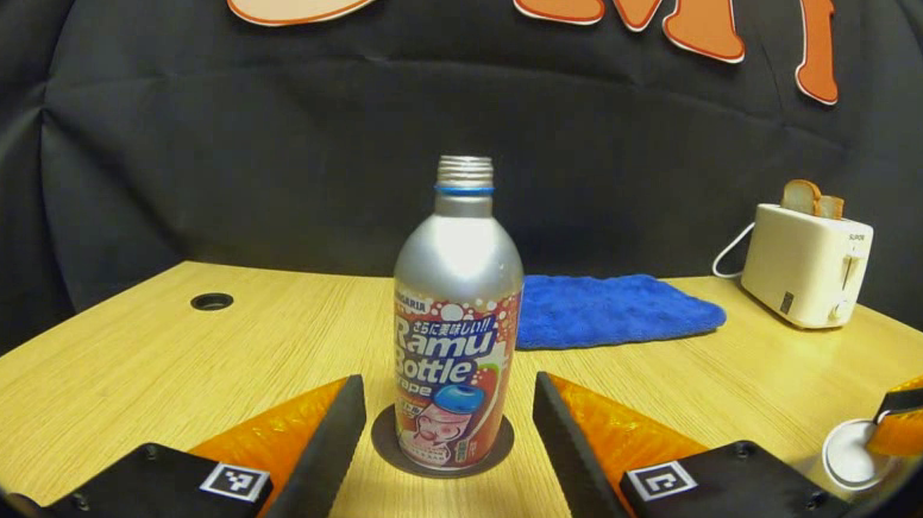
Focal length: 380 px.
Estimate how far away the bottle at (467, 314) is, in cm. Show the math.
Physical span ≈ 5.7 cm
Edges: (394, 314), (520, 314)
Span in the image = 520 - 394 = 126 px
Depth = focal length · physical span / span in the image = 380 · 5.7 / 126 = 17.2 cm
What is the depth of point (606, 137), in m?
0.462
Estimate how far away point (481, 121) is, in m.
0.457
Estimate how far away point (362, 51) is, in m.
0.424
